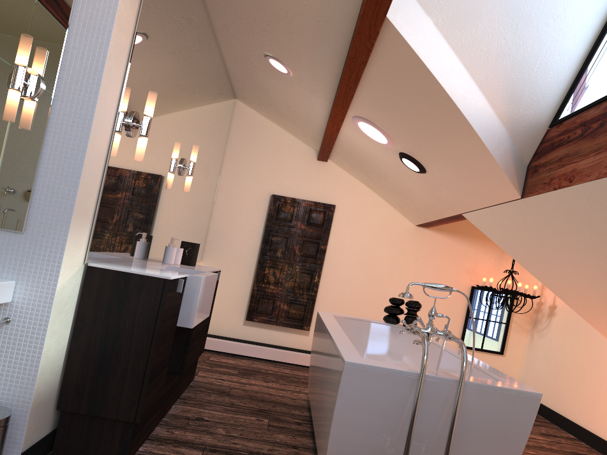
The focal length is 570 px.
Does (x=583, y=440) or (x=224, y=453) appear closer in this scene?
(x=224, y=453)

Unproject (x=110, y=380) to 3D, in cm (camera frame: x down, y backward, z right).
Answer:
(66, -242, -84)

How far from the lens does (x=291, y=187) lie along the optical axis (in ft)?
18.8

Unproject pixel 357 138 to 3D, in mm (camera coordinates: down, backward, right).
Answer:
(-682, -4366, 415)

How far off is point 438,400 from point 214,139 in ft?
11.1

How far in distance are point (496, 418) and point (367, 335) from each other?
203 centimetres

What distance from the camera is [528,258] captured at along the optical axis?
3.43 meters

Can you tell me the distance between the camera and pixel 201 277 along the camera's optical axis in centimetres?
285

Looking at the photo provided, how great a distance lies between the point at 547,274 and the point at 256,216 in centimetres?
309

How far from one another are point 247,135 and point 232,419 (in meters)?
3.17

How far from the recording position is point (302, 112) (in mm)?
4707

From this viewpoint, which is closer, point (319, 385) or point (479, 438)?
point (479, 438)

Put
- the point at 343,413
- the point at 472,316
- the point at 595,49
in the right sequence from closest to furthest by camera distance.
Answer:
the point at 343,413 → the point at 472,316 → the point at 595,49

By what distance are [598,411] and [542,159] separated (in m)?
2.38

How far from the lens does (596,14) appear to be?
2.62 metres

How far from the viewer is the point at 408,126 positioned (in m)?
3.41

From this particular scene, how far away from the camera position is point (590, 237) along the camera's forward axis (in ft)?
8.64

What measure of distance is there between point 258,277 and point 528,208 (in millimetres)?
3055

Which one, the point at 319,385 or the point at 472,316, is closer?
the point at 472,316

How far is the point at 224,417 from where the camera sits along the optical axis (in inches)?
133

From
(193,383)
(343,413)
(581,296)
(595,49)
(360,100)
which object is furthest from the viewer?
(193,383)

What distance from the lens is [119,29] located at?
2347 mm

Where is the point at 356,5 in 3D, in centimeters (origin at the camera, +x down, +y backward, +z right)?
(-96, -250, 23)
